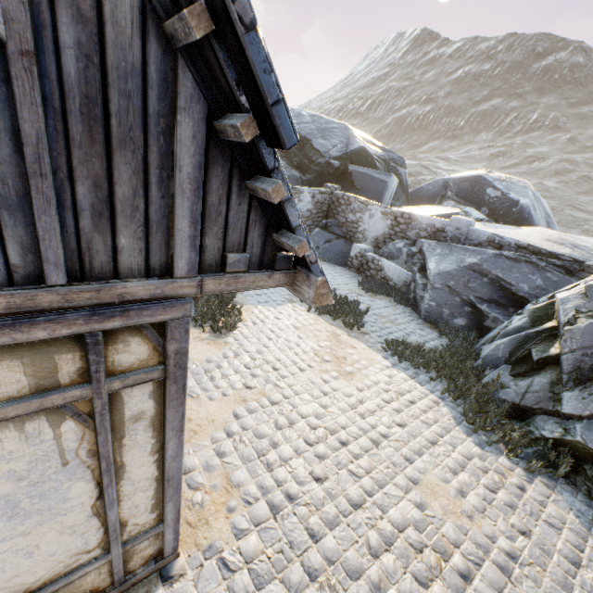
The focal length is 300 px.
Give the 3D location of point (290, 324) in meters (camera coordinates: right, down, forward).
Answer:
(-0.16, 0.75, 7.90)

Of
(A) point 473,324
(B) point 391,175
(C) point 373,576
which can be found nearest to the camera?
(C) point 373,576

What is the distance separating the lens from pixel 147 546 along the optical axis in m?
2.77

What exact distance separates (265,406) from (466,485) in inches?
131

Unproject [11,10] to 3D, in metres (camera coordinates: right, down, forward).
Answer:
(-0.98, -0.98, 1.02)

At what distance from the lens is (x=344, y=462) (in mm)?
4449

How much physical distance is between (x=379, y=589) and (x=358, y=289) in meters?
8.97

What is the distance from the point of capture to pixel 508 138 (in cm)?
6172

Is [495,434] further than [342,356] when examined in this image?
No

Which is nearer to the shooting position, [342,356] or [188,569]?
[188,569]

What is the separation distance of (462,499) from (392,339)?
386 cm

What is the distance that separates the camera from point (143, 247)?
164cm

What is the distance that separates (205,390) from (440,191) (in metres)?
20.3

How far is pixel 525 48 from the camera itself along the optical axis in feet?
232

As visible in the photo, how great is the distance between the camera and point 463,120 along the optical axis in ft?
224

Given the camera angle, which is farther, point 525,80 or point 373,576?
point 525,80

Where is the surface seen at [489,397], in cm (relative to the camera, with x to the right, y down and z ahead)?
(418, 220, 642)

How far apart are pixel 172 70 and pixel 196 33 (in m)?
0.31

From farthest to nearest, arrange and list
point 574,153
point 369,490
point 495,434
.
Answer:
point 574,153 → point 495,434 → point 369,490

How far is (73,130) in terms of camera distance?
1.27 metres

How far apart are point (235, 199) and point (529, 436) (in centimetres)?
681

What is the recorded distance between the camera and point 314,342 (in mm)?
7340

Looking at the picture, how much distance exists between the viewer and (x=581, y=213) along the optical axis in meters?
33.5
